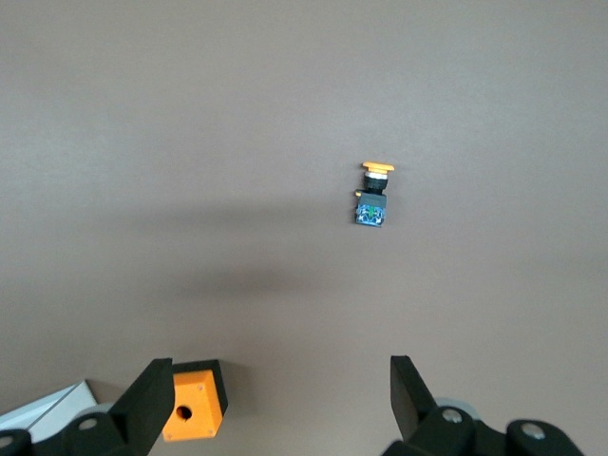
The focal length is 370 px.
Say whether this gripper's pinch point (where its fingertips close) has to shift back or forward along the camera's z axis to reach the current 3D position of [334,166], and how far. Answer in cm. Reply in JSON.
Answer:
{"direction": "forward", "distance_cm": 31.2}

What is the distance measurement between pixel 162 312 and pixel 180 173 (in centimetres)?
20.0

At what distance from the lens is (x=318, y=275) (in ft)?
1.65

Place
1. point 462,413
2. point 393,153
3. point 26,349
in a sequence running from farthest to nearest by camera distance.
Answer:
point 26,349, point 393,153, point 462,413

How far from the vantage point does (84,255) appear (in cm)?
51.9

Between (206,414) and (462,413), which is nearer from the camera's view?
(462,413)

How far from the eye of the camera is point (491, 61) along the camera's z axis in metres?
0.44

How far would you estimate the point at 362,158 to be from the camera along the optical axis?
18.55 inches

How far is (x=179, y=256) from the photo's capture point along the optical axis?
1.673ft

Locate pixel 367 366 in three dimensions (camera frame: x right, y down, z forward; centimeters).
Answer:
(8.6, 19.4, 51.9)

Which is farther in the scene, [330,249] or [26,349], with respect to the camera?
[26,349]

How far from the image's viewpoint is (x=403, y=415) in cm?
13.1

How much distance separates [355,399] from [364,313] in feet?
0.44

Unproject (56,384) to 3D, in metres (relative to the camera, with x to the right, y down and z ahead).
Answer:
(-0.381, 0.236, 0.555)

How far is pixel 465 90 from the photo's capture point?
1.470 feet

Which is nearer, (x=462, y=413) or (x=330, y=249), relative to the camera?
(x=462, y=413)

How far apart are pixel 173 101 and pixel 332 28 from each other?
22.1 cm

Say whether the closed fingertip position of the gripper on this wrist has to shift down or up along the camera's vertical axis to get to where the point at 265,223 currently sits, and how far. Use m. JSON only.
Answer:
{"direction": "up", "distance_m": 0.067}

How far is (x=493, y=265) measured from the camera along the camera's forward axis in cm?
48.2

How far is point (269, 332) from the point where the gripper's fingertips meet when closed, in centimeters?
36.8

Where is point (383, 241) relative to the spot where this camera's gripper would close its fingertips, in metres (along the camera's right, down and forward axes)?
(0.113, -0.043, 0.324)

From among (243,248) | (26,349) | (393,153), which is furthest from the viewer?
(26,349)

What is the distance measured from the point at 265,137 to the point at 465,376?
42.8 centimetres

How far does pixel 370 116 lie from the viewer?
0.46 m

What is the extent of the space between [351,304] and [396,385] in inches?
14.47

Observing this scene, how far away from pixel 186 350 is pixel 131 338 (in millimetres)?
83

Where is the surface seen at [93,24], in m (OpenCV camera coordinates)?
(-0.271, -0.262, 0.464)
